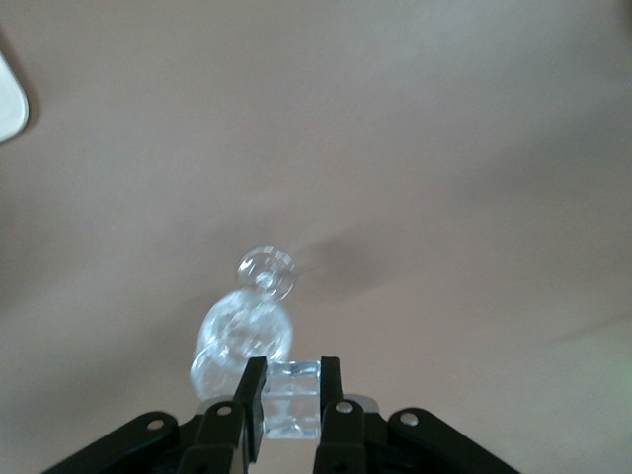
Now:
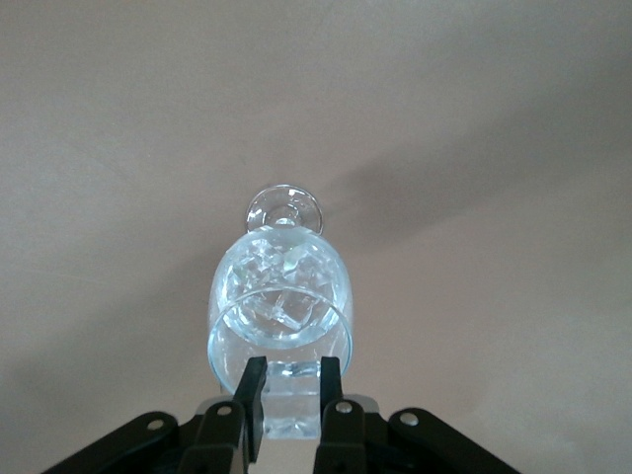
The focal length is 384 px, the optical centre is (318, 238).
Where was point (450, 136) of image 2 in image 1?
[395, 221]
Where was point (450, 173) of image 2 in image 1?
[395, 247]
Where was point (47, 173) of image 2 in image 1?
[96, 228]
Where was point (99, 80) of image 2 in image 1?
[138, 167]
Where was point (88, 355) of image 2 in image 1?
[110, 364]
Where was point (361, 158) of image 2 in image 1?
[327, 232]
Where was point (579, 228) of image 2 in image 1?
[500, 296]
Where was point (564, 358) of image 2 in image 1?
[492, 400]
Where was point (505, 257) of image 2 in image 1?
[440, 314]
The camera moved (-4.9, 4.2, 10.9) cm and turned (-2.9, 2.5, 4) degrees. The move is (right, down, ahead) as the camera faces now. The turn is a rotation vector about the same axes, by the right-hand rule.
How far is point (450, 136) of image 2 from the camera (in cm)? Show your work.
Match in image 1: (395, 221)
Lens distortion: small
With the camera's turn undone = (395, 221) rotated by (2.9, -2.5, -4) degrees = (376, 197)
Disparity in x = 376 - 450 = -74 px
Pixels from centre = 376 - 318 = 58 px
Depth = (focal length * move right - pixels from centre * move ahead) / disparity = (384 * (-4.9) - 58 * 10.9) / (-74) = (-1881.6 - 632.2) / (-74) = -2513.8 / (-74) = 34.0 cm
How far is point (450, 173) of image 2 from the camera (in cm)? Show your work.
Match in image 1: (395, 247)
Lens distortion: small
With the camera's turn undone = (395, 247) rotated by (2.9, -2.5, -4) degrees = (378, 223)
Disparity in x = 378 - 450 = -72 px
Pixels from centre = 378 - 318 = 60 px
Depth = (focal length * move right - pixels from centre * move ahead) / disparity = (384 * (-4.9) - 60 * 10.9) / (-72) = (-1881.6 - 654) / (-72) = -2535.6 / (-72) = 35.2 cm
